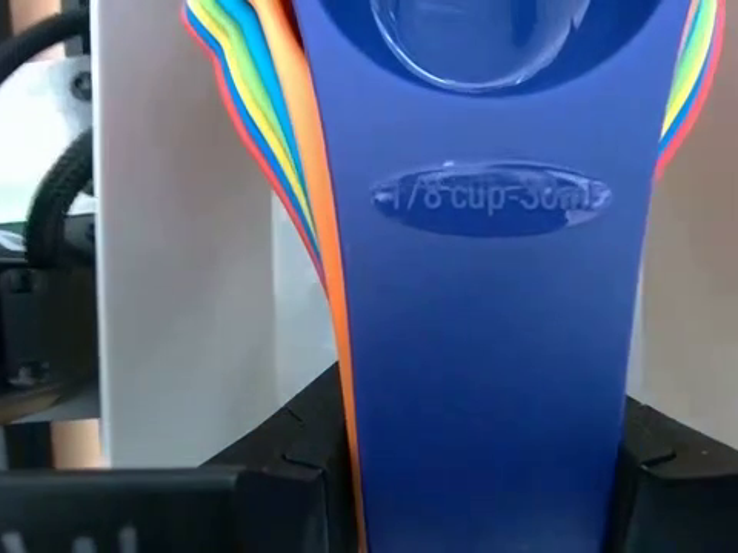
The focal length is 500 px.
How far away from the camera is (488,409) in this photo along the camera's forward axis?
0.199ft

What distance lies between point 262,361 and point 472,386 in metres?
0.128

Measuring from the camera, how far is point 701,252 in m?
0.153

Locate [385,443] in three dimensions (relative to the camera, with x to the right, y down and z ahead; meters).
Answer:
(0.002, 0.021, 0.064)

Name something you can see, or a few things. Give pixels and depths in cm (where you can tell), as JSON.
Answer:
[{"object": "nested measuring cups", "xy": [263, 123]}, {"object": "dark blue handle", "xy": [486, 309], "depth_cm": 5.7}]

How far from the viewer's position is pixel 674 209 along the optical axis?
0.505 ft

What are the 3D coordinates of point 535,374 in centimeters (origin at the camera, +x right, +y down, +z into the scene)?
(2.0, 1.2, 5.9)

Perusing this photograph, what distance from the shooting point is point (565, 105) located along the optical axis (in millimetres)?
51

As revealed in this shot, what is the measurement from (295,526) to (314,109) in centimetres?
4.4

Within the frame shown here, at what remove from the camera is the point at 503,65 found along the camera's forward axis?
0.172 ft

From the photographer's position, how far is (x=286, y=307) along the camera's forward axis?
6.95 inches

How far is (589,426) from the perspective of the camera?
0.197ft

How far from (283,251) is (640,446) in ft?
0.448

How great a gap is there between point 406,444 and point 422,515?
0.037ft

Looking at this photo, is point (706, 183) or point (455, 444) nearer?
point (455, 444)

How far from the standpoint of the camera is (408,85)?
0.053 metres

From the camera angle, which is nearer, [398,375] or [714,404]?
[398,375]

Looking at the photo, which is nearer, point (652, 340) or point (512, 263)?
point (512, 263)
